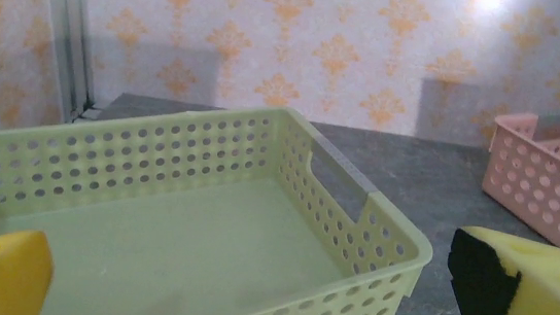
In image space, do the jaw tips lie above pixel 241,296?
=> Yes.
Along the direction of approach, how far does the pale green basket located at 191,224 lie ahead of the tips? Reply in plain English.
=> Estimated 20.5 centimeters.
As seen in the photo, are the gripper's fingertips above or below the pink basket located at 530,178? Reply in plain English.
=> In the photo, the gripper's fingertips are below the pink basket located at 530,178.
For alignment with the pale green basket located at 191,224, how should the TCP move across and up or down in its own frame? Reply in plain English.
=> Move 5.0 centimeters left and 18.4 centimeters down.
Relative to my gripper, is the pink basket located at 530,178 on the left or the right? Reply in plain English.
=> For the pink basket located at 530,178, it's right.
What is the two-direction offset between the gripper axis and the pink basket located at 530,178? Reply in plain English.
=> The gripper should go 26.8 centimeters right and 16.1 centimeters down.
